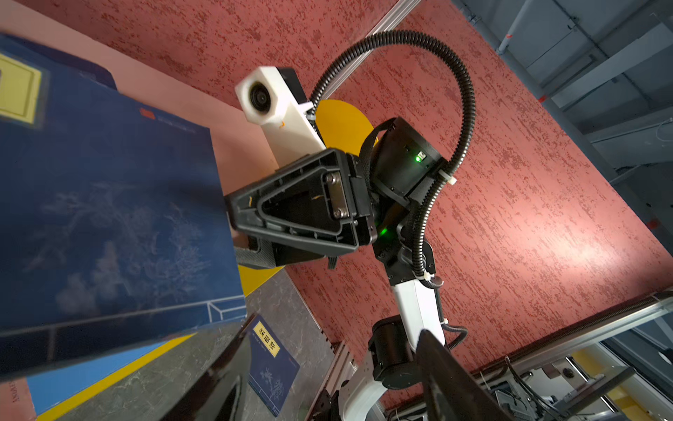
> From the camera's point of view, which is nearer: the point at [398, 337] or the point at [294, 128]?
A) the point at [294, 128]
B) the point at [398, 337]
A
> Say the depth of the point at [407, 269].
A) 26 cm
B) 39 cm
A
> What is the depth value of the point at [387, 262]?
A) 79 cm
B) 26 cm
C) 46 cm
B
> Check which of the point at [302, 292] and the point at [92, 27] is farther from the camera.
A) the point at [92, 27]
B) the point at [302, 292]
B
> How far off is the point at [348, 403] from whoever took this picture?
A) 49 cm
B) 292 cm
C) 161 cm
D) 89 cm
A
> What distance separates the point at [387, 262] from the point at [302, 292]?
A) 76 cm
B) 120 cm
A
